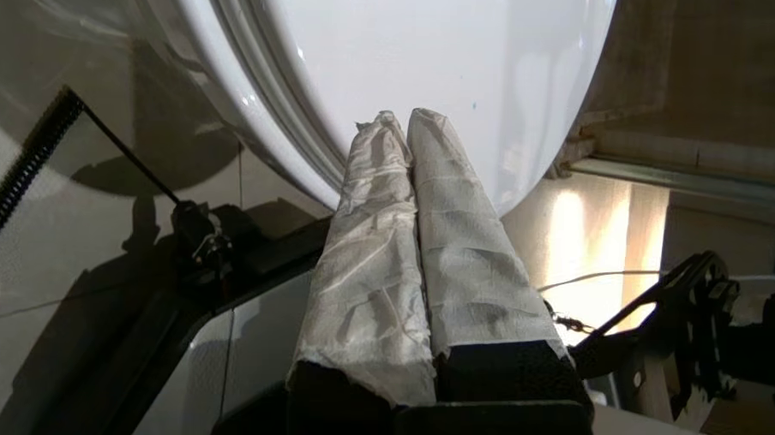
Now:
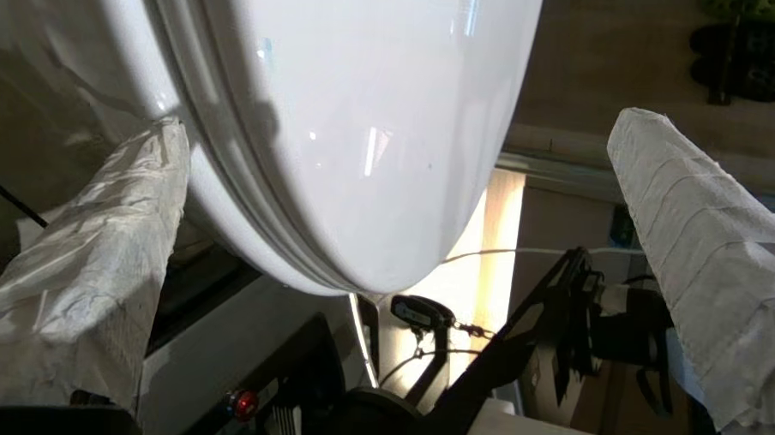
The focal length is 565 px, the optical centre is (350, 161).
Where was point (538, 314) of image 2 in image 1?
[647, 313]
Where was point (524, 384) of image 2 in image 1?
[623, 381]
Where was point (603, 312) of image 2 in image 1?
[732, 321]
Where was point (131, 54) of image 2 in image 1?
out of view
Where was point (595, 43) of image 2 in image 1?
[762, 50]
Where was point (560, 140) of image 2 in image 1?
[710, 152]
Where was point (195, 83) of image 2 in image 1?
out of view
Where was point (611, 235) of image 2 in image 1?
out of view
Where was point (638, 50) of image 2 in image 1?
out of view
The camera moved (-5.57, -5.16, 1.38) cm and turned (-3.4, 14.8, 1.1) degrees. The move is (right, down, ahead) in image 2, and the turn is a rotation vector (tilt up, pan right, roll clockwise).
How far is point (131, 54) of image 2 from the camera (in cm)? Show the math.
Match in image 1: out of view, so can't triangulate
Estimated depth ~ 17.0 cm
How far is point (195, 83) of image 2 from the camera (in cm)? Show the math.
Match in image 1: out of view, so can't triangulate
Estimated depth ~ 17.8 cm
